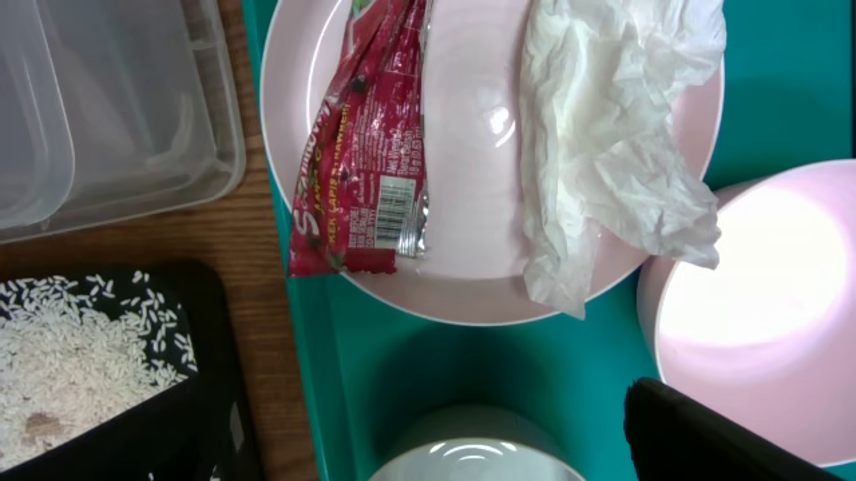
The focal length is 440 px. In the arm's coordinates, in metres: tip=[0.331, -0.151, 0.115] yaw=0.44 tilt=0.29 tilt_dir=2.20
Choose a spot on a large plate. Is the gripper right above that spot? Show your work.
Large plate: at (462, 289)
Spot straight below the gripper: (440, 271)
Gap right in the picture ≈ 0.011 m
Gap up in the picture ≈ -0.007 m
Picture right, in the arm's axes = (cos(yaw), sin(yaw)) = (cos(0.44), sin(0.44)) = (0.905, 0.426)
Picture up, in the arm's axes = (-sin(yaw), cos(yaw)) = (-0.426, 0.905)
Move = gap right × picture right + gap up × picture up = 0.011 × (0.905, 0.426) + (-0.007) × (-0.426, 0.905) = (0.013, -0.002) m
Target = tip + move = (0.331, -0.151) + (0.013, -0.002) = (0.344, -0.153) m
Distance to move = √(0.013² + (-0.002)²) = 0.013 m
Lined up (within 0.02 m)? 0.013 < 0.02, so yes
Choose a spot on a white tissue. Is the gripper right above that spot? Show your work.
White tissue: at (617, 52)
Spot straight below the gripper: (440, 271)
Gap right in the picture ≈ 0.064 m
Gap up in the picture ≈ 0.091 m
Picture right, in the arm's axes = (cos(yaw), sin(yaw)) = (cos(0.44), sin(0.44)) = (0.905, 0.426)
Picture up, in the arm's axes = (-sin(yaw), cos(yaw)) = (-0.426, 0.905)
Move = gap right × picture right + gap up × picture up = 0.064 × (0.905, 0.426) + 0.091 × (-0.426, 0.905) = (0.019, 0.110) m
Target = tip + move = (0.331, -0.151) + (0.019, 0.110) = (0.350, -0.041) m
Distance to move = √(0.019² + 0.110²) = 0.112 m
Lined up (within 0.02 m)? 0.112 ≥ 0.02, so no
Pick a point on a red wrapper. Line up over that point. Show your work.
Red wrapper: at (361, 199)
Spot straight below the gripper: (440, 271)
Gap right in the picture ≈ -0.033 m
Gap up in the picture ≈ 0.035 m
Picture right, in the arm's axes = (cos(yaw), sin(yaw)) = (cos(0.44), sin(0.44)) = (0.905, 0.426)
Picture up, in the arm's axes = (-sin(yaw), cos(yaw)) = (-0.426, 0.905)
Move = gap right × picture right + gap up × picture up = -0.033 × (0.905, 0.426) + 0.035 × (-0.426, 0.905) = (-0.045, 0.018) m
Target = tip + move = (0.331, -0.151) + (-0.045, 0.018) = (0.286, -0.133) m
Distance to move = √((-0.045)² + 0.018²) = 0.048 m
Lined up to begin with (within 0.02 m)? 0.048 ≥ 0.02, so no
